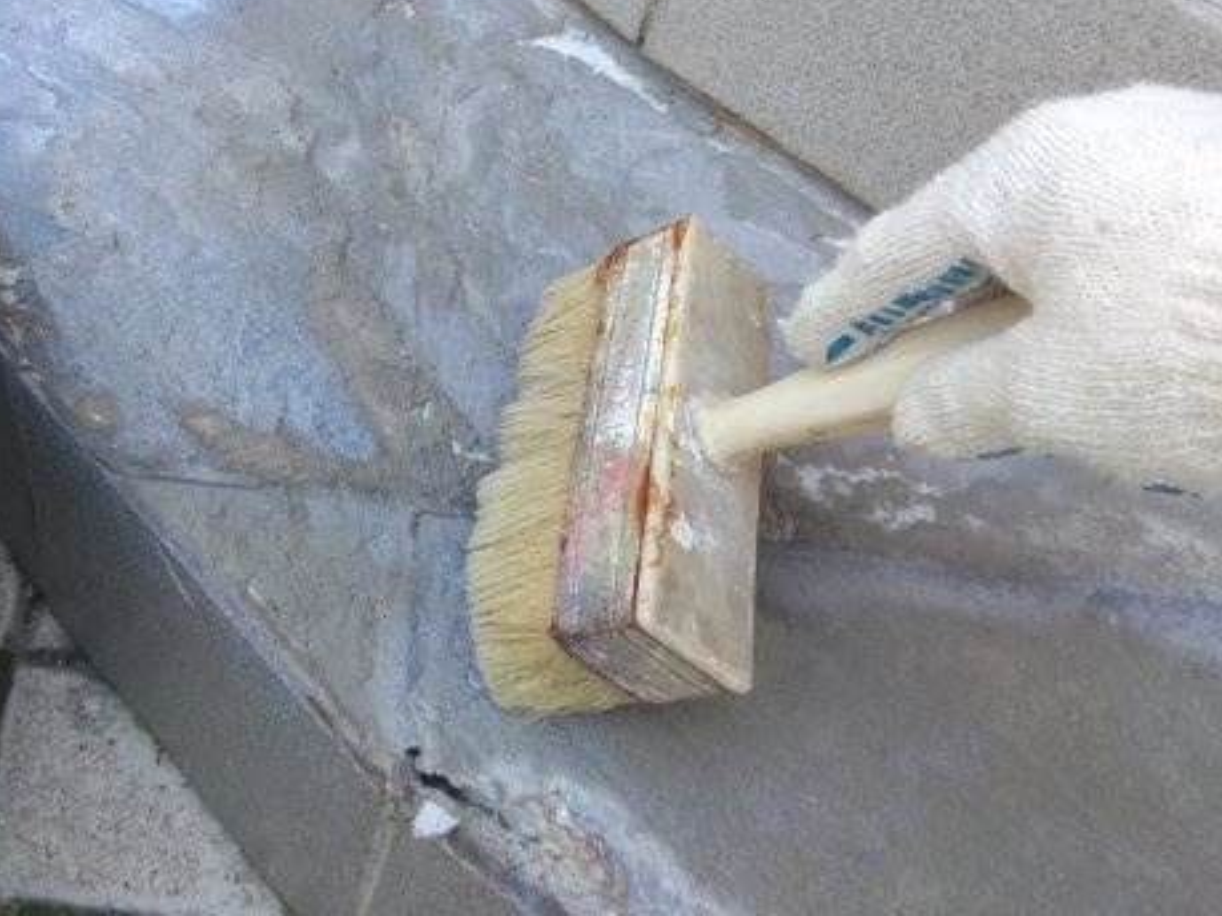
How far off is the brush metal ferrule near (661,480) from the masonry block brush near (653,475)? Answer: 0.3 centimeters.
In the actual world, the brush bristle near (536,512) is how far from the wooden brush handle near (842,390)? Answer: 10.7 centimeters.
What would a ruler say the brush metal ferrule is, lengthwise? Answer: 13.5 centimeters.
